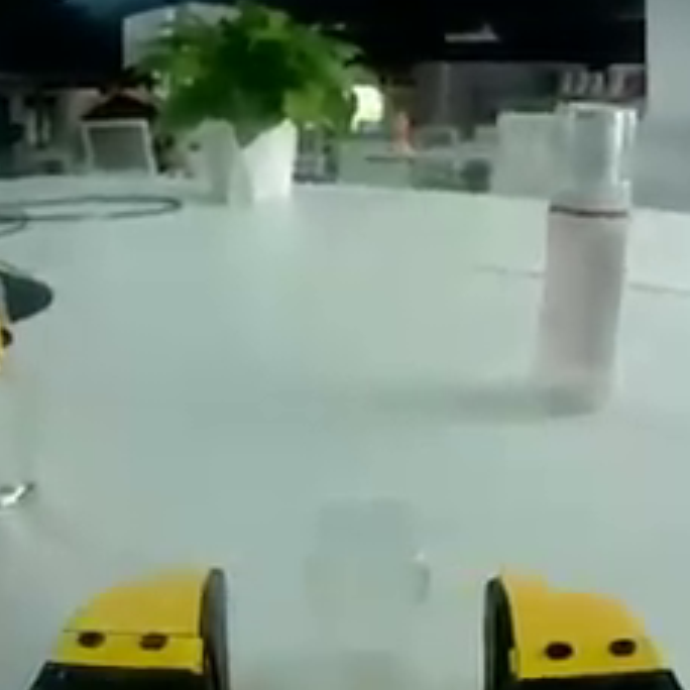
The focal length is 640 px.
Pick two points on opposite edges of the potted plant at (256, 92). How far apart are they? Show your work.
Actual size ~ 25.9 cm
Opposite edges: (192, 138), (330, 40)
Apparent size = sqrt((330 - 192)**2 + (138 - 40)**2) = 169 px
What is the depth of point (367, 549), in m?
0.166
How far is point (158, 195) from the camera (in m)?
1.104
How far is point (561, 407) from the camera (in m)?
0.261
